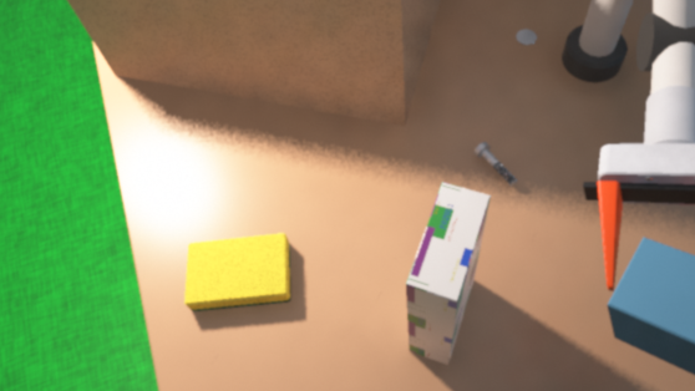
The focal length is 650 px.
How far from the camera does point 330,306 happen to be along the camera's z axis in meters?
0.691

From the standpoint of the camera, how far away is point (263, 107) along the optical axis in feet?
2.693

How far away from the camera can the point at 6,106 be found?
75.36 inches

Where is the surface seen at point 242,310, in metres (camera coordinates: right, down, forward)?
(-0.111, 0.121, 0.698)

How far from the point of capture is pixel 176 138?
0.811 m

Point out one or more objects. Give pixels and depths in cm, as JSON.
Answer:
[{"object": "sponge", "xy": [238, 273], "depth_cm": 69.2}, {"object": "block", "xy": [671, 304], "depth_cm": 44.6}, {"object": "bolt", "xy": [495, 162], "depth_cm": 73.7}]

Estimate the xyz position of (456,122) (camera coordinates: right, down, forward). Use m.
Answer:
(0.131, -0.088, 0.783)

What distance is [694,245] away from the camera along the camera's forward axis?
2.247ft

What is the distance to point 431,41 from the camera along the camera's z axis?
84.6 centimetres

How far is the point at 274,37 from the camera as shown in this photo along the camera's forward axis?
0.704 metres

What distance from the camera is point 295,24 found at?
67.4cm
